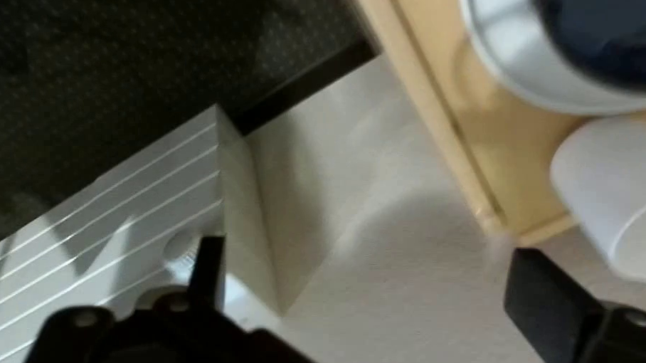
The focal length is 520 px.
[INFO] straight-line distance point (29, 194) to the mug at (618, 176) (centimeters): 127.9
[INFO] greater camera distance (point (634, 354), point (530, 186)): point (530, 186)
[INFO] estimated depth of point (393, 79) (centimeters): 102.0
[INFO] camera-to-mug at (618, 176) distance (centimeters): 36.9
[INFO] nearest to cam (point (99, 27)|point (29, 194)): point (99, 27)
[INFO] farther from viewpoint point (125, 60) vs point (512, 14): point (125, 60)
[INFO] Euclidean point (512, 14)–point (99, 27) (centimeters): 92.4
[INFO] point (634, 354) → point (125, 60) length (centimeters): 113.7
